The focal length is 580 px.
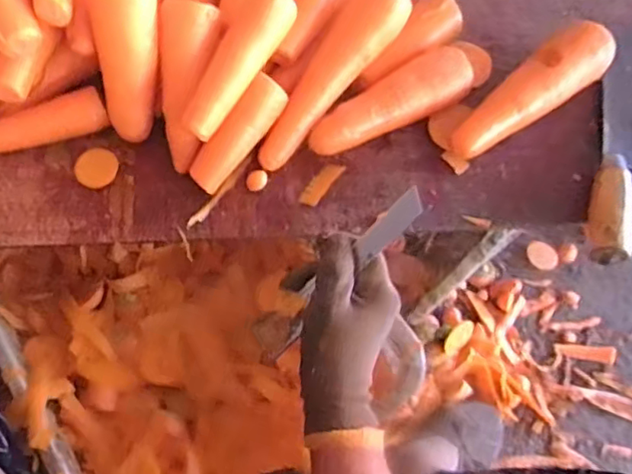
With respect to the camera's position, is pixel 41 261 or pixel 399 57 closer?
pixel 399 57

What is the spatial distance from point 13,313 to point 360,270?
0.40 m

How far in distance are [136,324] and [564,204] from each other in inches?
16.79

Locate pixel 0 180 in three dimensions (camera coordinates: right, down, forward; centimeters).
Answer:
(-30.7, -5.6, 52.2)

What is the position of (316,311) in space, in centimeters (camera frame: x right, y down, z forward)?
(-0.2, 5.3, 41.0)

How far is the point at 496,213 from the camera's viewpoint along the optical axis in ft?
1.80

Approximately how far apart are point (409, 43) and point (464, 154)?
12.0cm

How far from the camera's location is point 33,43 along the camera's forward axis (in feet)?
1.46

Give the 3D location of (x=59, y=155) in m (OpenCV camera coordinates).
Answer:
(-0.252, -0.080, 0.537)

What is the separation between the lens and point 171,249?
24.34 inches

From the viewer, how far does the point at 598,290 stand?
35.49 inches

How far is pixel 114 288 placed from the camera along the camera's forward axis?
0.60 meters

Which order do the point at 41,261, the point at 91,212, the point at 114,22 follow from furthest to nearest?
1. the point at 41,261
2. the point at 91,212
3. the point at 114,22

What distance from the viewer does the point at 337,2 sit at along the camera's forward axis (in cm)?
55.3

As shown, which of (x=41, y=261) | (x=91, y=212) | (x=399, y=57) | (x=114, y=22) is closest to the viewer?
(x=114, y=22)

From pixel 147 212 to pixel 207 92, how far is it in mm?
124

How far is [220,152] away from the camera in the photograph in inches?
20.44

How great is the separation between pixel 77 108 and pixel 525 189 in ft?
1.38

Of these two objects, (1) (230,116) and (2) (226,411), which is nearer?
(1) (230,116)

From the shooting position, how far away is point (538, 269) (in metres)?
0.92

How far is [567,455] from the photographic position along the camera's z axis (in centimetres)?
79.6

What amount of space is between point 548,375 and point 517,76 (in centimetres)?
45.8

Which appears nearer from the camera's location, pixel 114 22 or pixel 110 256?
pixel 114 22
